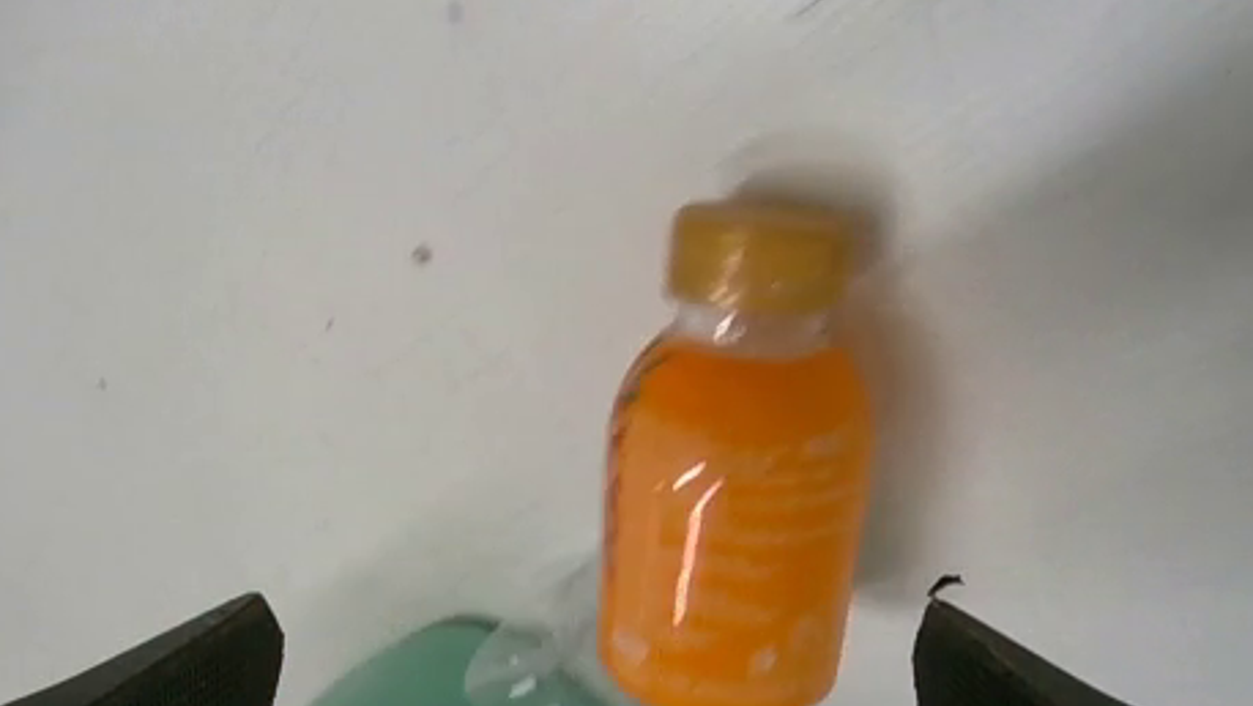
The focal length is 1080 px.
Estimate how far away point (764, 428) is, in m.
0.222
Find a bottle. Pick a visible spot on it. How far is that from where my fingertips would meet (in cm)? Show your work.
Where the fingertips would meet: pixel (595, 614), depth ≈ 14.9 cm
Bottle: pixel (740, 422), depth ≈ 22.3 cm
Ahead = object depth - fingertip depth = 22.3 - 14.9 = 7.4 cm
Right of the fingertips ≈ 2.7 cm
Down from the fingertips ≈ -3.2 cm
Straight-line distance = sqrt(ahead^2 + right^2 + down^2) = sqrt(7.4^2 + 2.7^2 + (-3.2)^2) = 8.5 cm
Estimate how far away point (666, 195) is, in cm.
26.8
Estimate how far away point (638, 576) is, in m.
0.244
